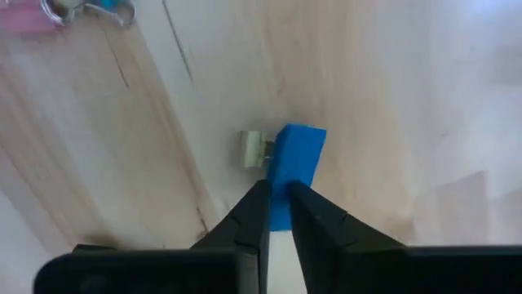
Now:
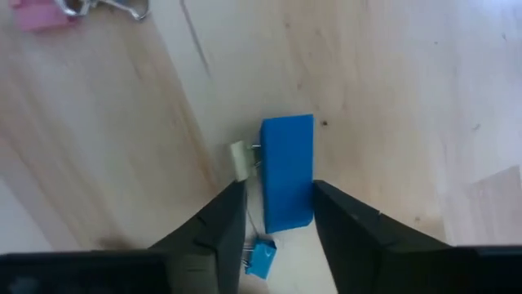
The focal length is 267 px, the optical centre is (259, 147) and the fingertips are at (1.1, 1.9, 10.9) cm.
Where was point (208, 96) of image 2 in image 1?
[192, 101]
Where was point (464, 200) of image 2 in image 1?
[433, 203]
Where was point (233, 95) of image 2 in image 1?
[216, 99]
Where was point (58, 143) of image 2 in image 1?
[50, 143]
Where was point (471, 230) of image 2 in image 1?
[437, 231]
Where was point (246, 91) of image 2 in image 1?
[228, 95]
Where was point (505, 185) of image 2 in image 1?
[469, 190]
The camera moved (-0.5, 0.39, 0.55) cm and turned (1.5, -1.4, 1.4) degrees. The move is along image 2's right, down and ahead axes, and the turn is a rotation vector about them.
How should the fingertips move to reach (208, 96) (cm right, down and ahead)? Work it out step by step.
In image 1: (192, 101)
Lens distortion: small
Corrected for the turn = (192, 101) rotated by (-1.5, 1.4, -1.4) degrees = (198, 110)
Shift in y = 110 - 96 = 14 px
Pixels from centre = 110 - 147 = -37 px
Depth = (focal length * move down - pixels from centre * move ahead) / shift = (267 * 0.39 - (-37) * 0.55) / 14 = (104.13 - (-20.35)) / 14 = 124.48 / 14 = 8.9 cm
Right of the camera = (x - centre x) * depth / focal length = (208 - 259) * 8.9 / 267 = -1.7 cm
Down from the camera = (y - centre y) * depth / focal length = (96 - 147) * 8.9 / 267 = -1.7 cm
From the fingertips = (right, down, depth) - fingertips = (-1.7, -1.7, 8.9) - (1.1, 1.9, 10.9) = (-2.8, -3.6, -2.0) cm
Would the fingertips close on that exact spot? no
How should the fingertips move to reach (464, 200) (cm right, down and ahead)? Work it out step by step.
In image 1: (433, 203)
Lens distortion: small
Corrected for the turn = (433, 203) rotated by (-1.5, 1.4, -1.4) degrees = (445, 207)
Shift in x = 445 - 464 = -19 px
Pixels from centre = 445 - 259 = 186 px
Depth = (focal length * move right - pixels from centre * move ahead) / shift = (267 * (-0.5) - 186 * 0.55) / (-19) = (-133.5 - 102.3) / (-19) = -235.8 / (-19) = 12.4 cm
Right of the camera: about 9.7 cm
Down from the camera: about 2.5 cm
From the fingertips = (right, down, depth) - fingertips = (9.7, 2.5, 12.4) - (1.1, 1.9, 10.9) = (8.6, 0.6, 1.5) cm
Would the fingertips close on that exact spot? no
